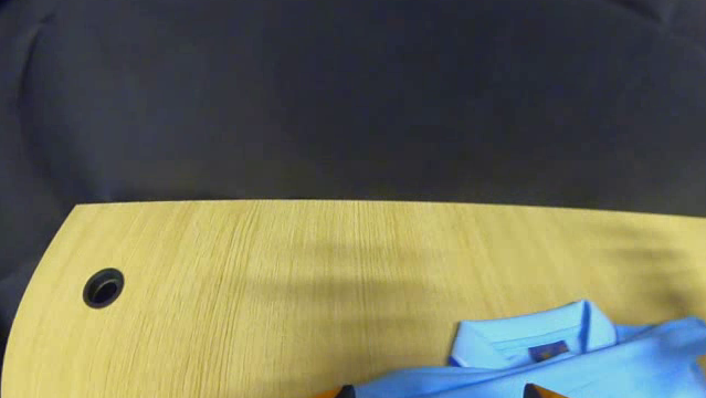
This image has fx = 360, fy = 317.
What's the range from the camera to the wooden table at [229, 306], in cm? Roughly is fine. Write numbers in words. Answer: thirty-one centimetres
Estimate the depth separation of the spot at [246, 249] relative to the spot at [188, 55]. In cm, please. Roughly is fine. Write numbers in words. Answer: eleven centimetres
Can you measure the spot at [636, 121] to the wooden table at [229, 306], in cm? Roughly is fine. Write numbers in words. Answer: forty-six centimetres
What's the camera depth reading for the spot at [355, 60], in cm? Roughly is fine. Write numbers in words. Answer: twenty-seven centimetres
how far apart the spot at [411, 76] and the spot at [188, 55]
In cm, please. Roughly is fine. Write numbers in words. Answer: twenty centimetres
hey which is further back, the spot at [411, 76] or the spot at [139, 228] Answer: the spot at [139, 228]
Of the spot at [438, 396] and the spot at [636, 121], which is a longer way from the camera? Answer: the spot at [636, 121]
